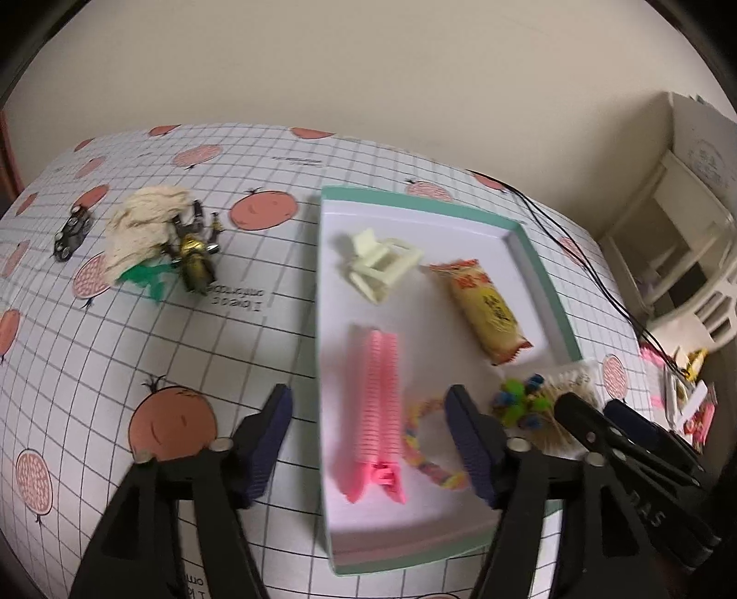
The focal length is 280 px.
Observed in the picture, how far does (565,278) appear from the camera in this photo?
0.311 meters

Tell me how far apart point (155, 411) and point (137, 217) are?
0.150 meters

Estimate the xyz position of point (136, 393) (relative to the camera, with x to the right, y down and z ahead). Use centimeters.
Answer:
(-16.0, 5.4, 14.3)

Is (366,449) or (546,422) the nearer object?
(366,449)

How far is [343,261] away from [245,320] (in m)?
0.094

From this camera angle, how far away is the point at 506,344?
19.5 cm

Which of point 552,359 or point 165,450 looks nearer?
point 165,450

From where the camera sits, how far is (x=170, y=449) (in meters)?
0.132

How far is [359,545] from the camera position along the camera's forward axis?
0.422ft

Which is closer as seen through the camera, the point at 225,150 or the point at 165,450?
the point at 165,450

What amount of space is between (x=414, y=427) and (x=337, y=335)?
8.2cm

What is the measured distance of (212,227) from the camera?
0.685 ft

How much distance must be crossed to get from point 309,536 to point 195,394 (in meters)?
0.114

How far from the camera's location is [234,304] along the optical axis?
7.72 inches

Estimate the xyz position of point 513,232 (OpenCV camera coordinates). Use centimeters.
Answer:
(17.6, -10.0, 29.7)

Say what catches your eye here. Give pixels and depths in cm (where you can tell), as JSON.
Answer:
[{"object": "teal-rimmed white tray", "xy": [548, 286], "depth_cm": 24.7}, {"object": "pastel braided ring", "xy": [424, 443]}, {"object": "yellow snack packet", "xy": [484, 314], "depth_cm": 20.5}, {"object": "pink hair roller", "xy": [376, 392], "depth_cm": 15.9}, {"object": "cream cloth", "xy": [138, 231], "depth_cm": 16.1}]

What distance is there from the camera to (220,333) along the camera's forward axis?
0.597 ft

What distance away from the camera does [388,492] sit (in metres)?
0.141
